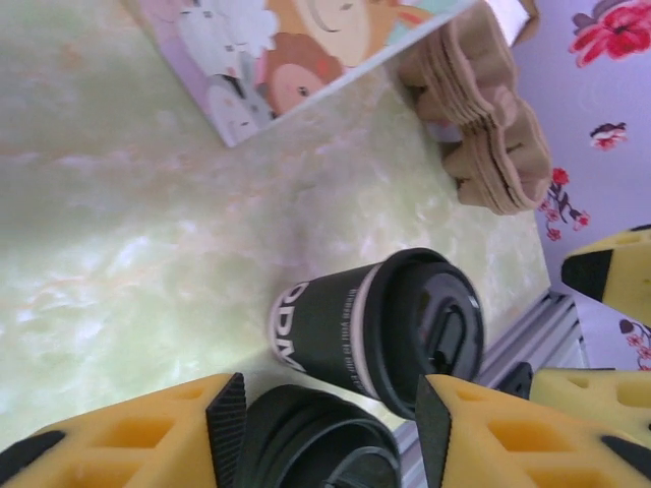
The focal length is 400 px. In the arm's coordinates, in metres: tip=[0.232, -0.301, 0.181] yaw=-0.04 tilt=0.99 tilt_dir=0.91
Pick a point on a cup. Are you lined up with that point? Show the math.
Cup: at (315, 442)
Going straight down, the gripper lands at: (130, 349)
Gap right in the image ≈ 0.082 m
Gap up in the image ≈ -0.046 m
Image right, in the arm's axes = (cos(yaw), sin(yaw)) = (cos(-0.04), sin(-0.04)) = (0.999, -0.040)
Image up, in the arm's axes = (-sin(yaw), cos(yaw)) = (0.040, 0.999)
Move = gap right × image right + gap up × image up = 0.082 × (0.999, -0.040) + (-0.046) × (0.040, 0.999) = (0.080, -0.049) m
Goal = tip + move = (0.232, -0.301) + (0.080, -0.049) = (0.312, -0.350) m
Length of the move = √(0.080² + (-0.049)²) = 0.094 m
Lined up (within 0.02 m)? 0.094 ≥ 0.02, so no
